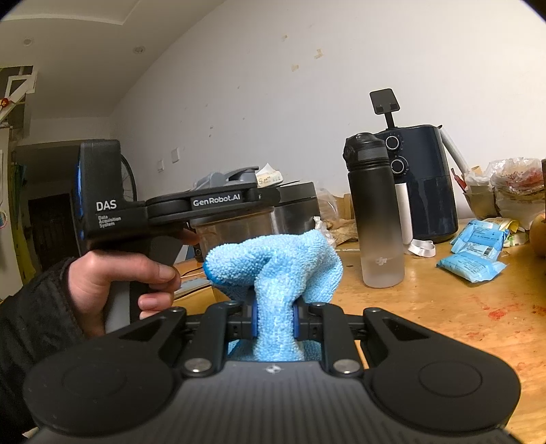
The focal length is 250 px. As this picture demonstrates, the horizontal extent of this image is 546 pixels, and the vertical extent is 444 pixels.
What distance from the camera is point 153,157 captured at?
191.7cm

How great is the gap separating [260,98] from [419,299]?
1251mm

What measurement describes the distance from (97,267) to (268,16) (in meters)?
1.55

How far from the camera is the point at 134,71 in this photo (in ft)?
5.84

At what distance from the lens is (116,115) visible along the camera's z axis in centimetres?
230.4

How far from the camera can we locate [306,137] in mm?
1134

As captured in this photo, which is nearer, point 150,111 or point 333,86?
point 333,86

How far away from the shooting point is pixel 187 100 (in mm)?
1560

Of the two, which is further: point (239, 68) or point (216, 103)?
point (216, 103)

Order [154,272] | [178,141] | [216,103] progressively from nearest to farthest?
1. [154,272]
2. [216,103]
3. [178,141]

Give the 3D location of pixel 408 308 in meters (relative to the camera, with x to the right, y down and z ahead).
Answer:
(0.180, 0.102, 0.289)

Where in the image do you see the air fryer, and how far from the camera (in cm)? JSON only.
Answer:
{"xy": [426, 183], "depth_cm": 51.6}

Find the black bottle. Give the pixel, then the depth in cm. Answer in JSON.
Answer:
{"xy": [375, 212], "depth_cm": 36.4}

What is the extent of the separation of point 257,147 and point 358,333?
4.294 feet

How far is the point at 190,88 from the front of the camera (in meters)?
1.52

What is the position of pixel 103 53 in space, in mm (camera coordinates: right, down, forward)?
(-1397, -1474, 1360)

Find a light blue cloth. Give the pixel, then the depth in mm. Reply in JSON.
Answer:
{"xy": [275, 269], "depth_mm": 108}

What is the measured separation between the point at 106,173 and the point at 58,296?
0.337 ft

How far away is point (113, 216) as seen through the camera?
6.13 inches

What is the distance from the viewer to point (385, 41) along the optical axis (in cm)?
79.6
